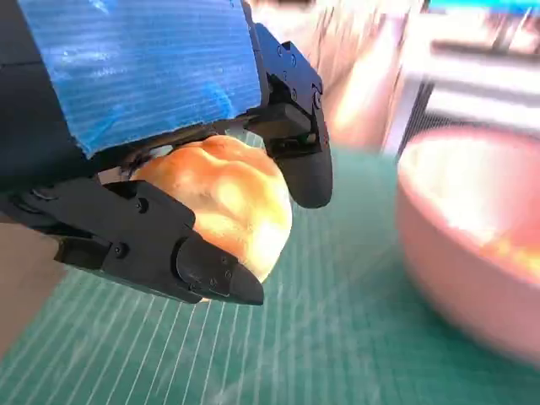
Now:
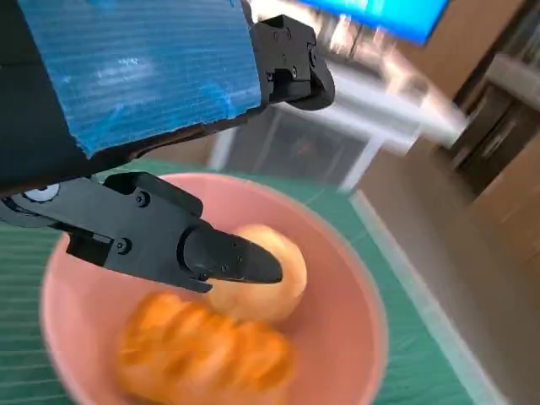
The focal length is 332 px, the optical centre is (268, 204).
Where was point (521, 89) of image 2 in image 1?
out of view
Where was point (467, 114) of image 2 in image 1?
out of view
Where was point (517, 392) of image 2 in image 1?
out of view
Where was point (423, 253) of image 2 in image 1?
out of view
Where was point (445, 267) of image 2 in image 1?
out of view
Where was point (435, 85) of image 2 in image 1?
out of view
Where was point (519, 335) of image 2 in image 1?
out of view
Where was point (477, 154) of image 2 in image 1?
out of view
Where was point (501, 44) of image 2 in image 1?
out of view
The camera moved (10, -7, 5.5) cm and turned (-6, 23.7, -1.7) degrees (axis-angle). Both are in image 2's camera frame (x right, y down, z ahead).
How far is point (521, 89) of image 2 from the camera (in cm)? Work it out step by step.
In image 1: out of view, so can't triangulate
Depth by eye ≈ 244.4 cm
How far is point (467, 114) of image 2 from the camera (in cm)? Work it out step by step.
In image 1: out of view, so can't triangulate
Depth by eye ≈ 278.8 cm
